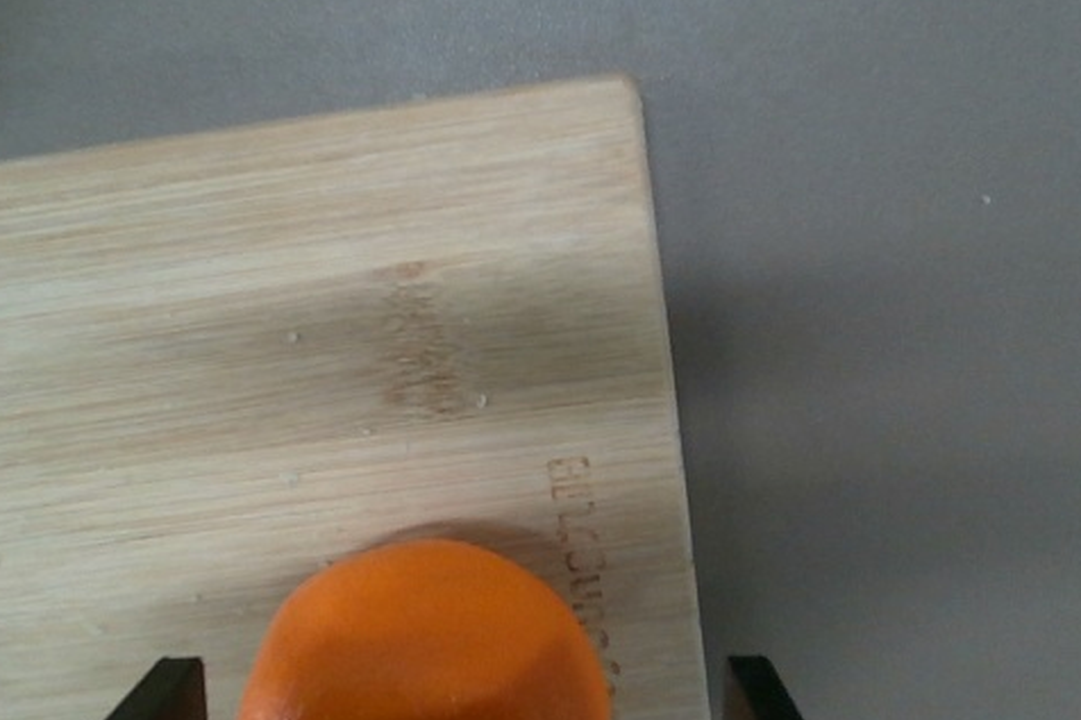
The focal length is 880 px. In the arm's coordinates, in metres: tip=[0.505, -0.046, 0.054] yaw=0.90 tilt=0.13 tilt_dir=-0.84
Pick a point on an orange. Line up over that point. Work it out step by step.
Orange: pixel (428, 709)
Going straight down, the gripper lands at: (467, 676)
Offset right in the image ≈ -0.006 m
Offset up in the image ≈ 0.001 m
Image right, in the arm's axes = (cos(yaw), sin(yaw)) = (cos(0.90), sin(0.90)) = (0.622, 0.783)
Image up, in the arm's axes = (-sin(yaw), cos(yaw)) = (-0.783, 0.622)
Move = offset right × image right + offset up × image up = -0.006 × (0.622, 0.783) + 0.001 × (-0.783, 0.622) = (-0.005, -0.004) m
Goal = tip + move = (0.505, -0.046) + (-0.005, -0.004) = (0.500, -0.050) m
Distance to move = √((-0.005)² + (-0.004)²) = 0.006 m
Lined up before the move (within 0.02 m)? 0.006 < 0.02, so yes
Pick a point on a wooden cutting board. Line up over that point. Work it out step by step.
Wooden cutting board: pixel (130, 380)
Going straight down, the gripper lands at: (467, 676)
Offset right in the image ≈ -0.082 m
Offset up in the image ≈ 0.045 m
Image right, in the arm's axes = (cos(yaw), sin(yaw)) = (cos(0.90), sin(0.90)) = (0.622, 0.783)
Image up, in the arm's axes = (-sin(yaw), cos(yaw)) = (-0.783, 0.622)
Move = offset right × image right + offset up × image up = -0.082 × (0.622, 0.783) + 0.045 × (-0.783, 0.622) = (-0.086, -0.036) m
Goal = tip + move = (0.505, -0.046) + (-0.086, -0.036) = (0.419, -0.082) m
Distance to move = √((-0.086)² + (-0.036)²) = 0.093 m
Lined up before the move (within 0.02 m)? 0.093 ≥ 0.02, so no
